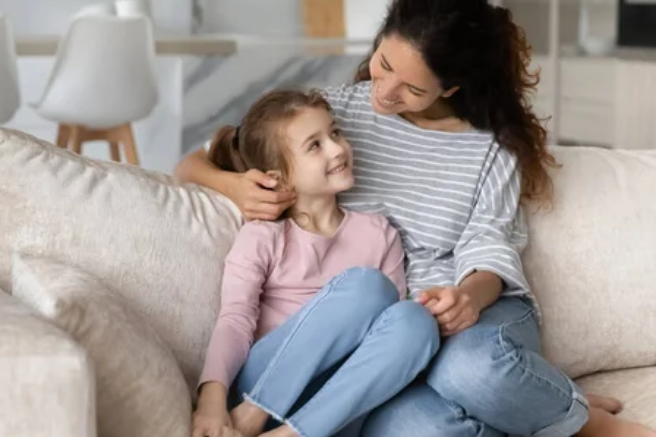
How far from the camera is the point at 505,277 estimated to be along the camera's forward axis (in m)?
2.12

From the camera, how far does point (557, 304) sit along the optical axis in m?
2.28

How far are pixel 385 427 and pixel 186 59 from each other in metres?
3.49

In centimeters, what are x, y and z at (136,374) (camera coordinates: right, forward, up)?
(-24, 173, -20)

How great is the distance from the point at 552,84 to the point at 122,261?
460 centimetres

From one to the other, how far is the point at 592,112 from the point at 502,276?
4.04 metres

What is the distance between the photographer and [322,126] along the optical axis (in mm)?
2188

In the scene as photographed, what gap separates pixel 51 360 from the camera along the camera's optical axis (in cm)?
152

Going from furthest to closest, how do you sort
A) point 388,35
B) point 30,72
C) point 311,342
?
point 30,72 → point 388,35 → point 311,342

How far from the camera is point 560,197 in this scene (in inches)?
91.9

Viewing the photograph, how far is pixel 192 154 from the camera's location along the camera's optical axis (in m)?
2.37

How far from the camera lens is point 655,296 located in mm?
2317

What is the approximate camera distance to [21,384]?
1.51m

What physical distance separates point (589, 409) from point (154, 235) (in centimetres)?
70

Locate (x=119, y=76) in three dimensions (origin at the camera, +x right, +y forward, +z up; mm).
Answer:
(-723, 4723, 490)

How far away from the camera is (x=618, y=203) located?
2357 mm

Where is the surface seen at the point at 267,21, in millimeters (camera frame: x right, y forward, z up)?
(-307, 6884, 996)

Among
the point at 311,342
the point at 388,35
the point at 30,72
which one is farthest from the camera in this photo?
the point at 30,72

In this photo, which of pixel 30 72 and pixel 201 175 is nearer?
pixel 201 175

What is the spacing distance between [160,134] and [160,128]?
0.9 inches

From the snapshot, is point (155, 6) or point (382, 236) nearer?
point (382, 236)

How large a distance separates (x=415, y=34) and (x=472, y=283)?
1.44 ft

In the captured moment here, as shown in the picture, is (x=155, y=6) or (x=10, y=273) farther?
(x=155, y=6)
